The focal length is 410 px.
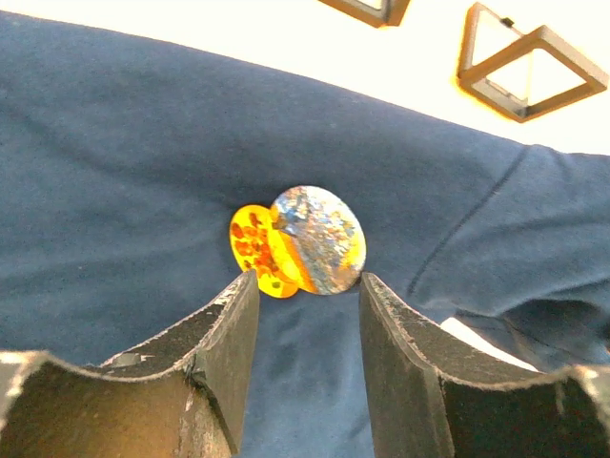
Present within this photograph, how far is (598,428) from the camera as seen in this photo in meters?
0.03

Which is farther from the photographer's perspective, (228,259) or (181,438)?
(228,259)

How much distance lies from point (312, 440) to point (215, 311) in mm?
134

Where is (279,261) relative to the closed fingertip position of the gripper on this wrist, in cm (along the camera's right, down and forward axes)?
(-1.1, -0.6, 1.5)

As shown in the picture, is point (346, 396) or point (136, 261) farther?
point (346, 396)

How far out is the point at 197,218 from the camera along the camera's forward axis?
200 mm

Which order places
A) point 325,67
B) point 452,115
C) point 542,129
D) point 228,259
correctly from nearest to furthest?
point 228,259 < point 325,67 < point 452,115 < point 542,129

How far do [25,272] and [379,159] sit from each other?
149 millimetres

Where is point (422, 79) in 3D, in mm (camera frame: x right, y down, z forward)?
(85, -108, 296)

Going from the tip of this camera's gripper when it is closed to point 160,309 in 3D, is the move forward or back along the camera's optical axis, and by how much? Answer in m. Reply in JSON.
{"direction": "forward", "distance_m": 0.039}

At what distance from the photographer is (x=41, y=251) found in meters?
0.17

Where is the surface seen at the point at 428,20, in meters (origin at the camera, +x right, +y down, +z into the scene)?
(0.093, -0.157, 0.308)

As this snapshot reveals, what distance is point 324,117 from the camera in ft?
0.49

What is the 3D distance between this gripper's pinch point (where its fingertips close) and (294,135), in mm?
55

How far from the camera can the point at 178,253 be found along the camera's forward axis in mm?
196

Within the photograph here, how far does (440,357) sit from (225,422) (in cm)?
5.0

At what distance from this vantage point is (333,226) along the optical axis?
149 mm

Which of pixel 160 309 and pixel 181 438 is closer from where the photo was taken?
pixel 181 438

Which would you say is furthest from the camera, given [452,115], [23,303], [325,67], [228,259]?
[452,115]

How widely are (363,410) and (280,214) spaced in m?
0.13

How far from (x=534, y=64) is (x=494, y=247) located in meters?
0.29

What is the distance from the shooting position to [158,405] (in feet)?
0.17

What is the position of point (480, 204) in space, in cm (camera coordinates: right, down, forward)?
(5.8, -0.8, 13.6)

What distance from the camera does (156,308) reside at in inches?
7.38

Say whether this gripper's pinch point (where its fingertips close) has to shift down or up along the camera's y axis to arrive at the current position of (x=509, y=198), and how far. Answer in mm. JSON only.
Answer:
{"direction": "up", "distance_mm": 28}

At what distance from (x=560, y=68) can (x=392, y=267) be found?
339 millimetres

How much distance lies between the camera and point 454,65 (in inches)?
12.28
